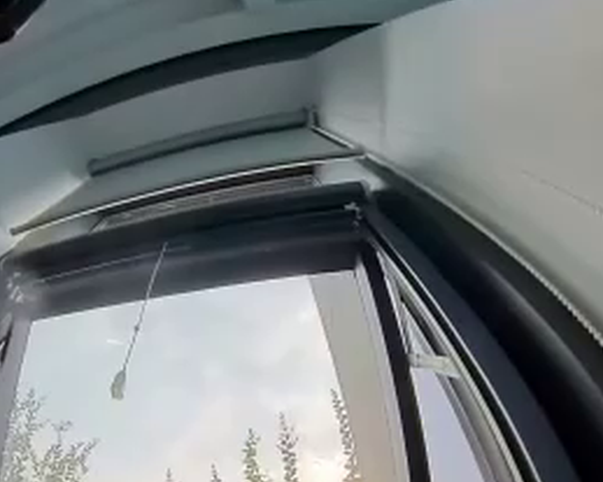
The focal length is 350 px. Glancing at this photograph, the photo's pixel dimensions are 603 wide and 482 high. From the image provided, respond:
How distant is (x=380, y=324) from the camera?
0.516 metres

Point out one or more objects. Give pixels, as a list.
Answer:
- thin pull cord (133, 327)

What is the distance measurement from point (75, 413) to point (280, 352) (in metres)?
0.351

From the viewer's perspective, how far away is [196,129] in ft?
3.957

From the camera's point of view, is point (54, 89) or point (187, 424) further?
point (54, 89)

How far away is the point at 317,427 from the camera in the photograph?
452mm

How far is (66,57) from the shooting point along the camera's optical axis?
133.0cm

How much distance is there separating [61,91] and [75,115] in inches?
4.16

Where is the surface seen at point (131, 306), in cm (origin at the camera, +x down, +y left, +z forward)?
(10.6, 30.3, 59.9)

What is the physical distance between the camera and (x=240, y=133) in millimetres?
1201

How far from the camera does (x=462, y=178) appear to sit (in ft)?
1.481

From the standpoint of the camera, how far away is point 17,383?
475 millimetres

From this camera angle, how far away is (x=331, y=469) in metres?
0.410

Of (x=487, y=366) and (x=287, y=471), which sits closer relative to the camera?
(x=487, y=366)

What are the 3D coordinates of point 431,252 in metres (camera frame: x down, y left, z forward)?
(0.008, -0.146, 0.434)

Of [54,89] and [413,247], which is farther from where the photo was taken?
[54,89]

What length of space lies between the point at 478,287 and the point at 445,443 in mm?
176

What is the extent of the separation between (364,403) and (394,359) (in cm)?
7.4
